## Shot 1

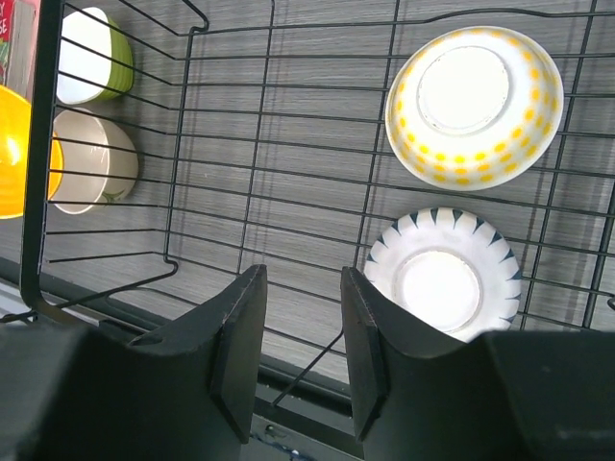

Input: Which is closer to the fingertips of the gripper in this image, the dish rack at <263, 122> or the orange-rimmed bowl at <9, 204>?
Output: The dish rack.
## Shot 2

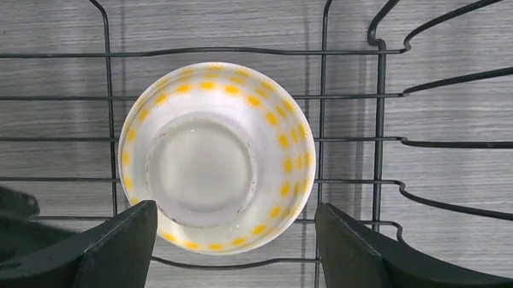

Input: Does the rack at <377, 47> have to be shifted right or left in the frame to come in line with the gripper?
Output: Left.
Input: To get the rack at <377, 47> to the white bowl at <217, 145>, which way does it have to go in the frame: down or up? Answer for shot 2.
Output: Down.
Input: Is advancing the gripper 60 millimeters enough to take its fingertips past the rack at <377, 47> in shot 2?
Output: No.
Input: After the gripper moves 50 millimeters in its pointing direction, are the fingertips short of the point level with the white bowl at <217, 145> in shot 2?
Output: No.
